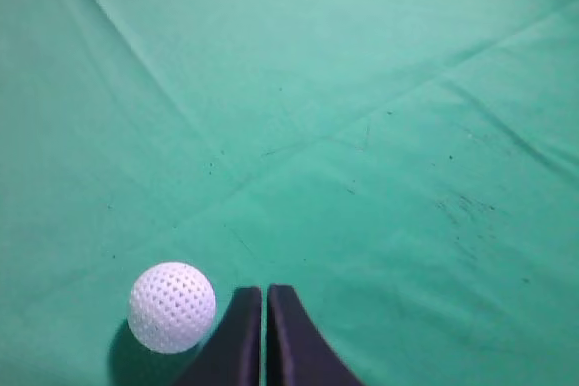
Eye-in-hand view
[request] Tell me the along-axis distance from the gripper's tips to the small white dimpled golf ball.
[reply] around 8.0 centimetres
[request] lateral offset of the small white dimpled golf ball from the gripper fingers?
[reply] 4.0 centimetres left
